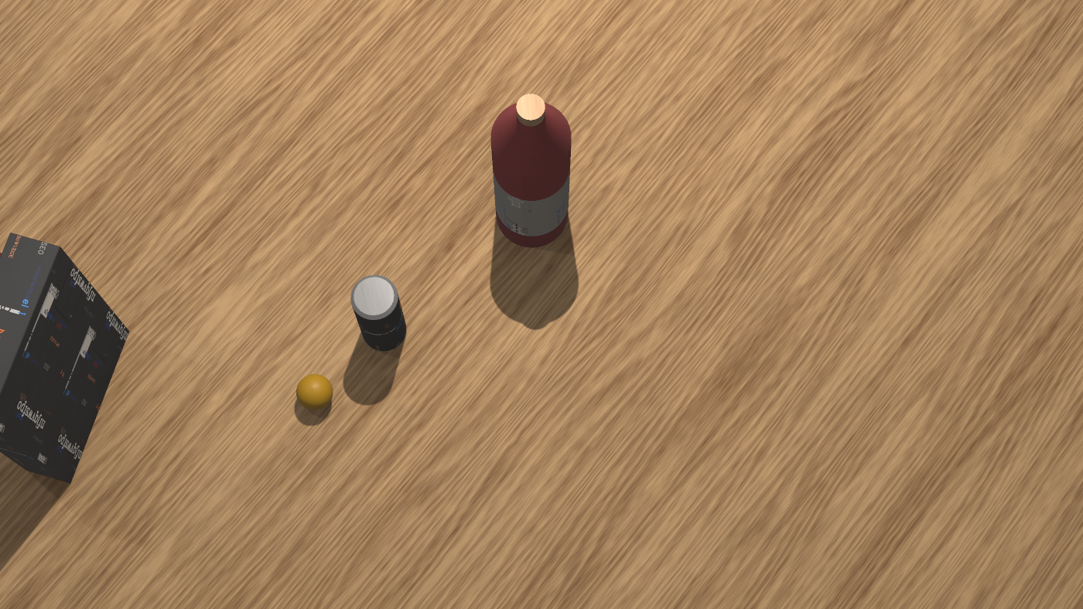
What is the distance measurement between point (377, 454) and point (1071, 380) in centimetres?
82.4

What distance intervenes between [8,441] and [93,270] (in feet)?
1.077

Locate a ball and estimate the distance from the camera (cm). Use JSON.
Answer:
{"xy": [314, 392], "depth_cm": 189.8}

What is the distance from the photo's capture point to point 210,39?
208.3cm

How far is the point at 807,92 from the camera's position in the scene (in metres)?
2.061

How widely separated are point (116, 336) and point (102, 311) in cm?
7.5

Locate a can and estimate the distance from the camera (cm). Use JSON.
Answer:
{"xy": [378, 312], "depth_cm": 183.1}

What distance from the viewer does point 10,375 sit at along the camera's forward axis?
1.644 m

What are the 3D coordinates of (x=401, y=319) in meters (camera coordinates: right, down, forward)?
(-0.161, 0.017, 1.901)

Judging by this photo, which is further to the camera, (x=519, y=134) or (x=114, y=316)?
(x=114, y=316)

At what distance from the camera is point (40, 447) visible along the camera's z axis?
1.781 m

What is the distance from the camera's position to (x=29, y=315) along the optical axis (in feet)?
5.435

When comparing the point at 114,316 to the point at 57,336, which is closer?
the point at 57,336

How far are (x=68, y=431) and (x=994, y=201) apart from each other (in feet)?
3.716

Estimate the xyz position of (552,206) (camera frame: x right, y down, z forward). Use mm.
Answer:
(13, -112, 1887)

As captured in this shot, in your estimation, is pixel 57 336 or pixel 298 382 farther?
pixel 298 382

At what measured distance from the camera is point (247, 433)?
192.6 cm

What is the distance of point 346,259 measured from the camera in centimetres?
199.3

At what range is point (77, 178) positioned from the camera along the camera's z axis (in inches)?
79.71
